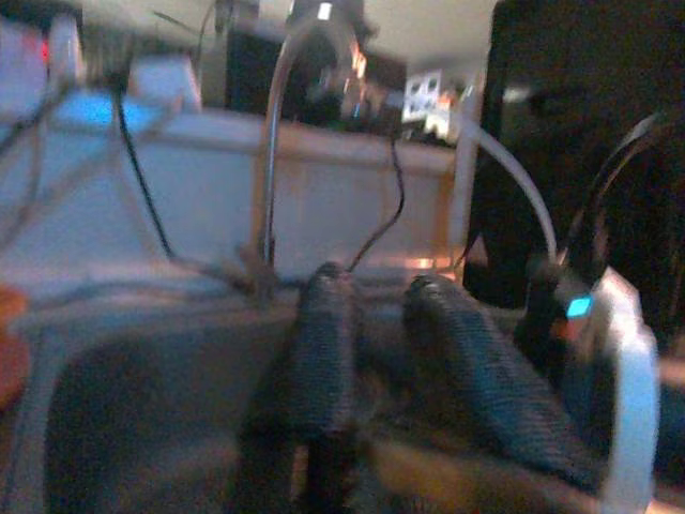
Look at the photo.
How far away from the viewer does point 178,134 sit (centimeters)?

The depth is 50.1 cm.

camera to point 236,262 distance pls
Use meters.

0.579 m or so.

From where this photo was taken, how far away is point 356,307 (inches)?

3.1 in, roughly.

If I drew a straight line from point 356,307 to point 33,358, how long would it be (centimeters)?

Roughly 39.0 cm in a straight line.

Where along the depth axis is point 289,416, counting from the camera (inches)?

Somewhere near 2.3 in.

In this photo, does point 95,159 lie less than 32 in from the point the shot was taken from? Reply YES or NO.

YES.

